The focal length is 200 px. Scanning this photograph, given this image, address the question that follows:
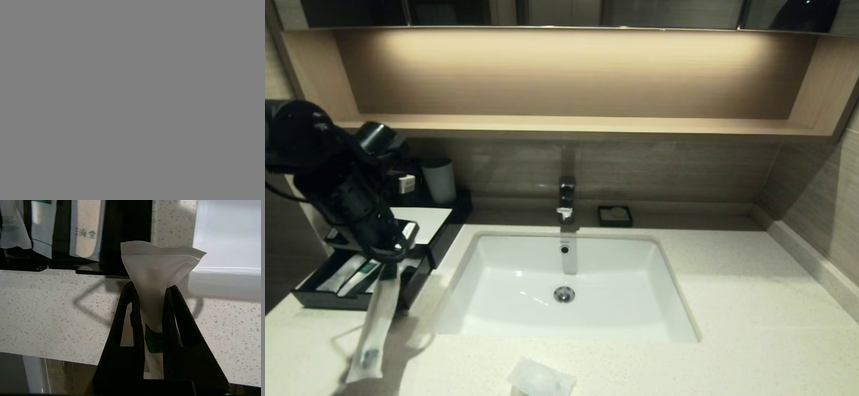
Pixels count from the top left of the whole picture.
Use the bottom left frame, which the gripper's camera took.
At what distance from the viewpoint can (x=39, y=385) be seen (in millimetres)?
677

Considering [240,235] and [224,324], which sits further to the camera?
[224,324]

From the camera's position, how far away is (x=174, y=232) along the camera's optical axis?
23.1 centimetres

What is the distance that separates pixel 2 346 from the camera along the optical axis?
1.104 feet

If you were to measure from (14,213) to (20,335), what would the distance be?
0.189 m

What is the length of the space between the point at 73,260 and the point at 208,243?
0.164 metres

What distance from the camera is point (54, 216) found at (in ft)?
0.735

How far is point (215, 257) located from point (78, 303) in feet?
0.636

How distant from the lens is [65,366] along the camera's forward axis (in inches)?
27.30

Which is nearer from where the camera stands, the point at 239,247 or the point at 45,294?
the point at 239,247

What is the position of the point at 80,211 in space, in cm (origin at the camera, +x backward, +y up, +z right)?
(-22.1, 9.8, -5.6)

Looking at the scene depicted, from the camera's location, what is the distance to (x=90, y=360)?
31.3 cm

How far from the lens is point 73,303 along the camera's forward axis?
0.932ft

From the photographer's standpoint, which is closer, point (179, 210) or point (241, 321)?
point (179, 210)

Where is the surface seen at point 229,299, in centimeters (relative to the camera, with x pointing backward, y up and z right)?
(-24.5, -0.1, 12.6)

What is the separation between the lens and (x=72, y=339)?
0.306 meters

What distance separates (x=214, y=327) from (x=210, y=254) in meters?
0.098
